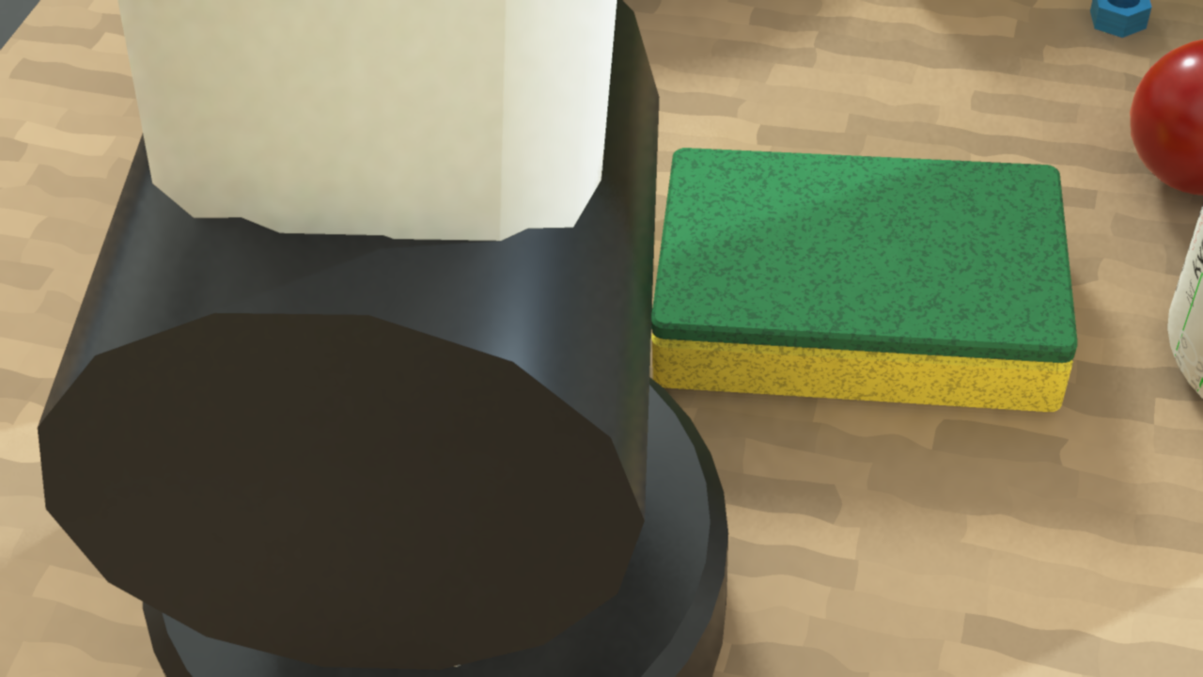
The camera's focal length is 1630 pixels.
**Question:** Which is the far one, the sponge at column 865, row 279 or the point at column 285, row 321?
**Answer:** sponge at column 865, row 279

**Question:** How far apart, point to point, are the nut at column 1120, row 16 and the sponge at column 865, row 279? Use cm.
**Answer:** 16

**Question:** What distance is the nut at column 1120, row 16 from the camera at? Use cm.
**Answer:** 50

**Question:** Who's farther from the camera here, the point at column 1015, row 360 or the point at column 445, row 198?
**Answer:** point at column 1015, row 360

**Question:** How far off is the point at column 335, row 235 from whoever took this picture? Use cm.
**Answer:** 24

